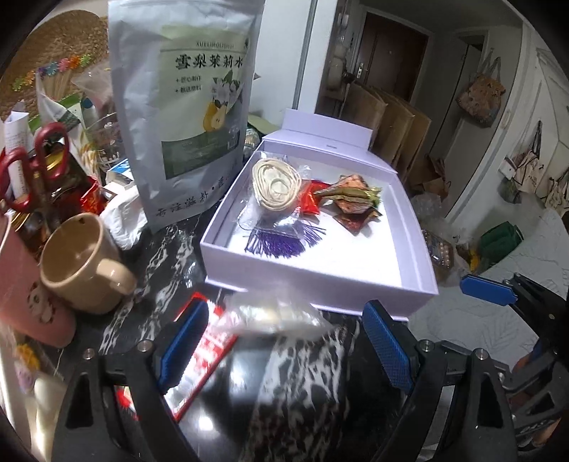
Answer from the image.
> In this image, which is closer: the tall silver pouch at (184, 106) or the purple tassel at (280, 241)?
the tall silver pouch
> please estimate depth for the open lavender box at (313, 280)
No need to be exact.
176 mm
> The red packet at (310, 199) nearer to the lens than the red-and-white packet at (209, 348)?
no
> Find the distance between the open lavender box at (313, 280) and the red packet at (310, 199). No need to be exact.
129 mm
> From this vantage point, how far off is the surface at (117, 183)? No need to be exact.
212 mm
